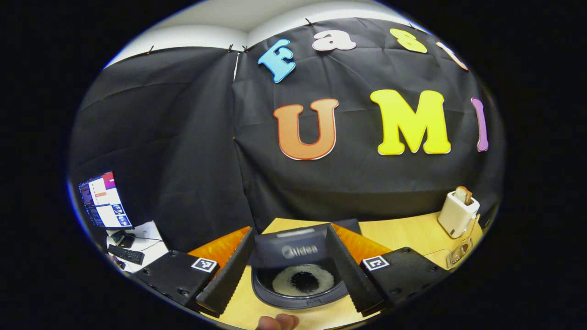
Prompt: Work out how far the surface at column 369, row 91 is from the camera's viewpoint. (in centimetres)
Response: about 45.7 centimetres

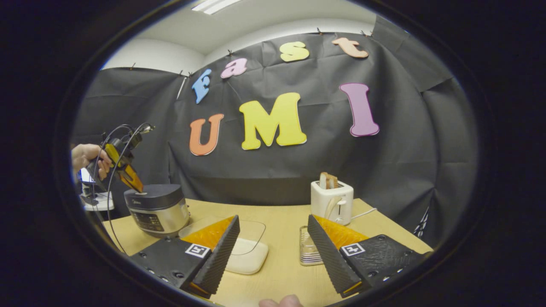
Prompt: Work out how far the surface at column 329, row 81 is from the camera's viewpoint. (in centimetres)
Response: about 56.1 centimetres

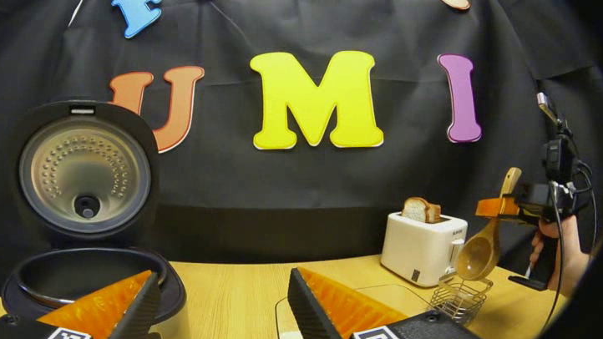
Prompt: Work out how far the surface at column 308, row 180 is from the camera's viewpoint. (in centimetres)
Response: about 68.3 centimetres

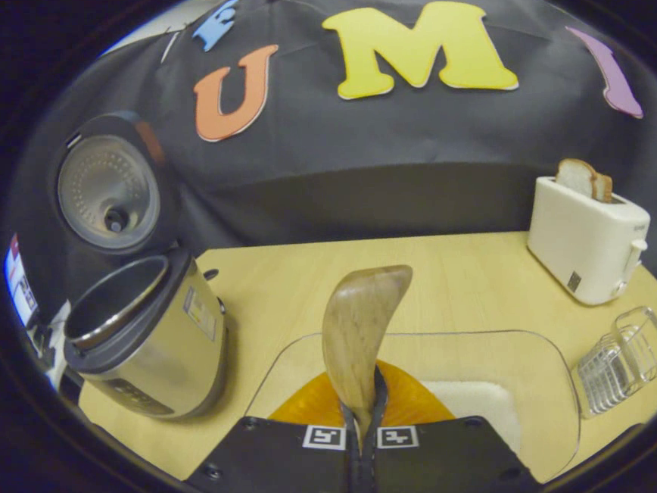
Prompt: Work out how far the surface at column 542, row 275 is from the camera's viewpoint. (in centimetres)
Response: about 30.0 centimetres

